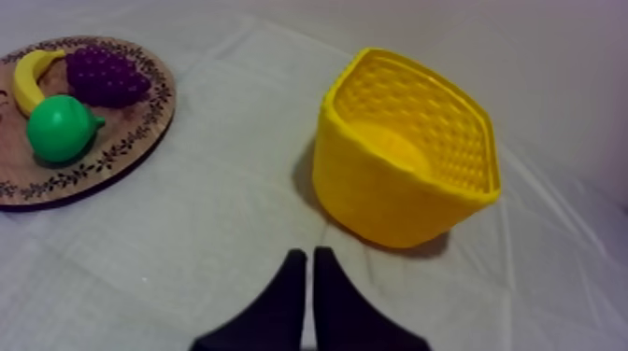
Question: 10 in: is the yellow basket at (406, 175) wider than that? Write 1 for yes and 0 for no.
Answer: 0

